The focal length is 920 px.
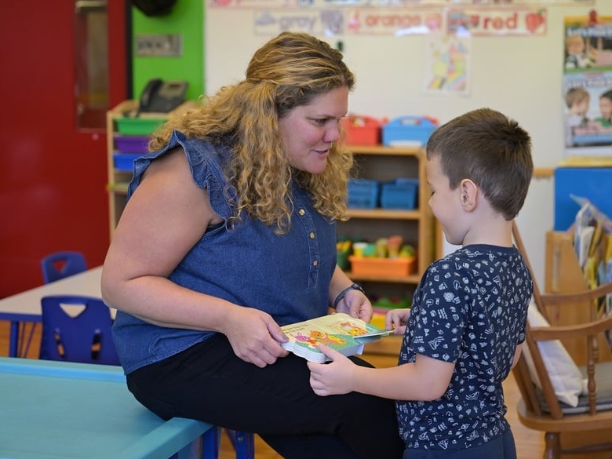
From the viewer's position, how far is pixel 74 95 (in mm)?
5537

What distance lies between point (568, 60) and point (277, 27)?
1525 millimetres

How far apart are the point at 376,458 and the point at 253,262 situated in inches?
17.8

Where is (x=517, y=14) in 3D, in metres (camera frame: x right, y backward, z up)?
(1.05, -4.55, 1.07)

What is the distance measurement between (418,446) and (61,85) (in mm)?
4389

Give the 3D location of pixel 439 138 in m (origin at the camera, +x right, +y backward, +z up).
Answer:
(0.24, -1.66, 0.16)

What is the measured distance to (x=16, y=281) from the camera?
5.81 metres

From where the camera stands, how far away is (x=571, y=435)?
338 cm

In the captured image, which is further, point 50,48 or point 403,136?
point 50,48

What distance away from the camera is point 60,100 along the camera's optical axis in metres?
5.58

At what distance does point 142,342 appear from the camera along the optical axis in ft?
5.96

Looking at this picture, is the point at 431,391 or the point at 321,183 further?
the point at 321,183

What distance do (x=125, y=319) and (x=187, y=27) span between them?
3.49 m

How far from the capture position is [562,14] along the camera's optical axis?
14.7 ft

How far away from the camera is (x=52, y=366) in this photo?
2180 mm

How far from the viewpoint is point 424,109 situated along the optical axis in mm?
4758

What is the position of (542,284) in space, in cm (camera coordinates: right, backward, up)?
(120, -466, -28)

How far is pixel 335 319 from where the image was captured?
1920 millimetres

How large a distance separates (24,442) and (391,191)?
3.28 m

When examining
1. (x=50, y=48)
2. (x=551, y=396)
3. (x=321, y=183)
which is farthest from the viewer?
(x=50, y=48)

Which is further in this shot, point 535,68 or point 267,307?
point 535,68

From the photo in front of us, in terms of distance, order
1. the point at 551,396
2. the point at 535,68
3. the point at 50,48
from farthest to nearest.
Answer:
the point at 50,48
the point at 535,68
the point at 551,396

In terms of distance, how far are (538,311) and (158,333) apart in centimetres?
155
